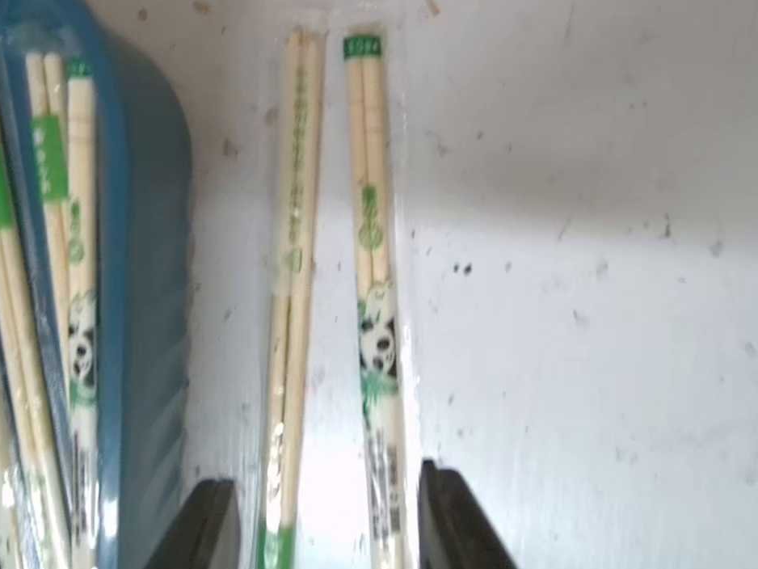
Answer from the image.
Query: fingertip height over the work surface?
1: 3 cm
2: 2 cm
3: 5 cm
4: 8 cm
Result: 4
